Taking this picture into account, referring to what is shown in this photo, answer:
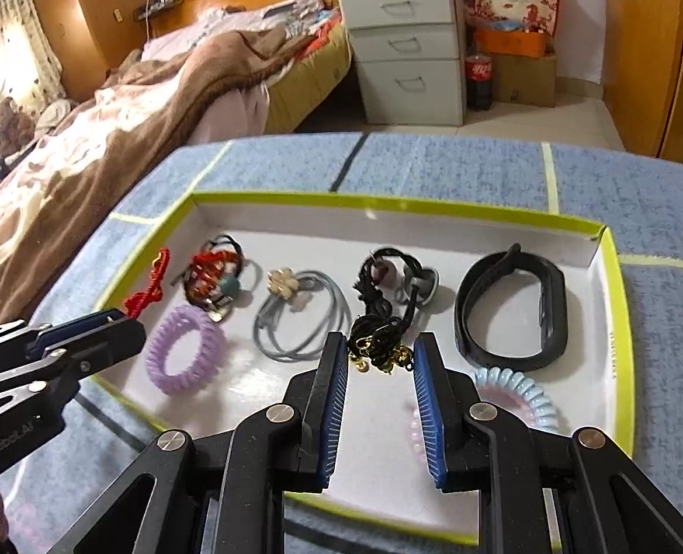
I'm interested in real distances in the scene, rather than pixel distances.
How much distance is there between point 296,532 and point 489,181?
234mm

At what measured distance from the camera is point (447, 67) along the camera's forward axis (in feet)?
3.394

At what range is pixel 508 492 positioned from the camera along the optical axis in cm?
5.3

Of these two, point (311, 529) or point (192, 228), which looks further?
point (192, 228)

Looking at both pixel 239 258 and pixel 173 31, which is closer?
pixel 239 258

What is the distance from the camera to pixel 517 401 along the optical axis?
125 millimetres

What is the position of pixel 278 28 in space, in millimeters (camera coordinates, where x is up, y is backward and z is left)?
(897, -1075, 255)

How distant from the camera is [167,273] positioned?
0.242m

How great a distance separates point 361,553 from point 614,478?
106mm

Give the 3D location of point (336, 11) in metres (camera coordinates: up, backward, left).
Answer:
(1.054, -1.156, 0.046)

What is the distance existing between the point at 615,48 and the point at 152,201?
151.3 centimetres

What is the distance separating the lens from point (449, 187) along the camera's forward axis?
23.0 centimetres

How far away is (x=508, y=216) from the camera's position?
16.8 centimetres

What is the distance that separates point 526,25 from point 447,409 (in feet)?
4.929

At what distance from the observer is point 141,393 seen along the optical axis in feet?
0.604

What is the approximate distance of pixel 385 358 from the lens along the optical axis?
0.396 ft

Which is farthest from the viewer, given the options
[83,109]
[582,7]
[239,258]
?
[83,109]

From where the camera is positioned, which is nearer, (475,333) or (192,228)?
(475,333)

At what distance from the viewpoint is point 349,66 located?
3.668ft

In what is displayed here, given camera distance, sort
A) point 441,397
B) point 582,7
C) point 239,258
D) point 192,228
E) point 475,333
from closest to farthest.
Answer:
point 441,397 → point 475,333 → point 239,258 → point 192,228 → point 582,7

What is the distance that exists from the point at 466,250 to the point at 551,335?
73mm

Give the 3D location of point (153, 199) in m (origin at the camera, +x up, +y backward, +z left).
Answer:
(0.076, -0.330, 0.195)

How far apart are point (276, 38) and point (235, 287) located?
119.4 cm
